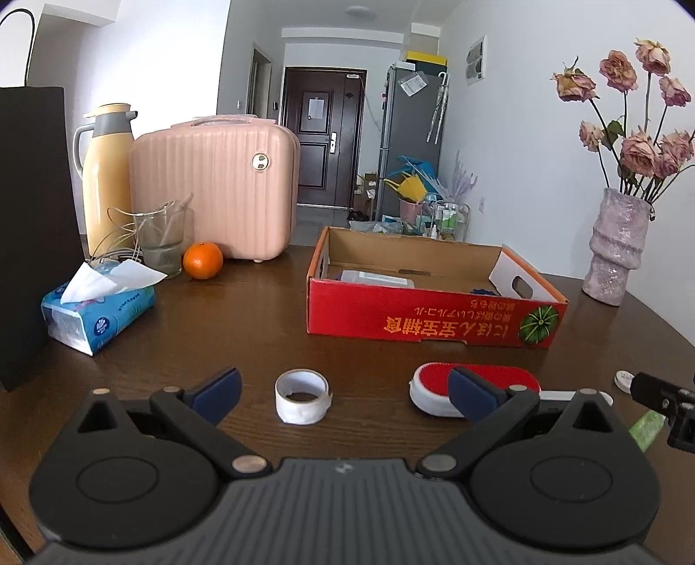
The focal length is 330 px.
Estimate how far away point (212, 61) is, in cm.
204.1
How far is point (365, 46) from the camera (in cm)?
365.6
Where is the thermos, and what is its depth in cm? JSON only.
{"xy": [108, 173], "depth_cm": 46.6}
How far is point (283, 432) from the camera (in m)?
0.237
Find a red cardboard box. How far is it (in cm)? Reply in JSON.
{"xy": [429, 319], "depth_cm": 35.3}
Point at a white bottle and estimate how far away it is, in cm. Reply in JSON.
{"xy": [373, 277], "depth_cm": 36.8}
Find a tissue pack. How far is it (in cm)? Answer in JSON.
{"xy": [98, 308], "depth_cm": 28.0}
